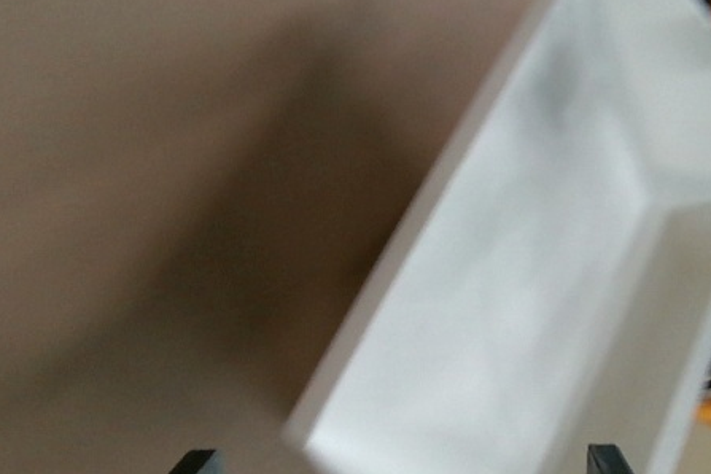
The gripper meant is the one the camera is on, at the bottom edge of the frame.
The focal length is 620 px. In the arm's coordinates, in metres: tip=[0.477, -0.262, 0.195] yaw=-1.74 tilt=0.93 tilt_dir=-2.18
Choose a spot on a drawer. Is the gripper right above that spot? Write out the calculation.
Drawer: pixel (571, 301)
Going straight down, the gripper lands at: (83, 250)
Error right in the picture ≈ 0.215 m
Error up in the picture ≈ -0.080 m
Picture right, in the arm's axes = (cos(yaw), sin(yaw)) = (cos(-1.74), sin(-1.74)) = (-0.168, -0.986)
Picture up, in the arm's axes = (-sin(yaw), cos(yaw)) = (0.986, -0.168)
Move = error right × picture right + error up × picture up = 0.215 × (-0.168, -0.986) + (-0.080) × (0.986, -0.168) = (-0.115, -0.199) m
New position = tip + move = (0.477, -0.262) + (-0.115, -0.199) = (0.362, -0.461) m
Length of the move = √((-0.115)² + (-0.199)²) = 0.230 m
Lined up (within 0.02 m)? 0.230 ≥ 0.02, so no
